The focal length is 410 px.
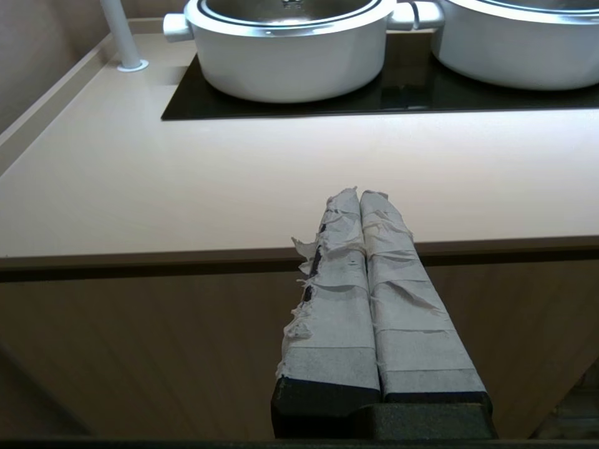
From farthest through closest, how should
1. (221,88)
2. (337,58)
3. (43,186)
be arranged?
1. (221,88)
2. (337,58)
3. (43,186)

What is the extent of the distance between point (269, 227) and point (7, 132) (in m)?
0.413

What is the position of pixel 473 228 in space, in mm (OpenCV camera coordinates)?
(185, 4, 421)

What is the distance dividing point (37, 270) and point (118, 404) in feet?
0.984

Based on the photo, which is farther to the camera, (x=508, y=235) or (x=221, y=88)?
(x=221, y=88)

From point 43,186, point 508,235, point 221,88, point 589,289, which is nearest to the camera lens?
point 508,235

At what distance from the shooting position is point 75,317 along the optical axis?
1.643 feet

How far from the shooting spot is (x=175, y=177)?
52.1 cm

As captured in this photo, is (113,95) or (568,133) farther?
(113,95)

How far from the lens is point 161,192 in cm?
50.1

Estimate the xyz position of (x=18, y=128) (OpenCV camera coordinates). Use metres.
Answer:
(-0.386, -0.133, 0.588)

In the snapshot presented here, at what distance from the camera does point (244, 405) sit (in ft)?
2.118

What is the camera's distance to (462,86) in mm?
668

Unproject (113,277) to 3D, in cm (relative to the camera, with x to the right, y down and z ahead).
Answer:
(-19.9, 5.8, 45.2)

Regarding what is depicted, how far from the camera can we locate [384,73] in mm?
712

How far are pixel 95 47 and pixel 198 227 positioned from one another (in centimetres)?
64.9

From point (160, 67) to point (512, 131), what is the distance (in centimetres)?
62.8

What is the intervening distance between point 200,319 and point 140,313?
0.070m

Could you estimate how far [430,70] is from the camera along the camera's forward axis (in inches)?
28.21

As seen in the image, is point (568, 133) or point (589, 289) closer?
point (589, 289)

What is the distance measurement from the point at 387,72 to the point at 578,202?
0.404m

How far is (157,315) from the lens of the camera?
0.490 m

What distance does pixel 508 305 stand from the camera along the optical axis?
473 mm
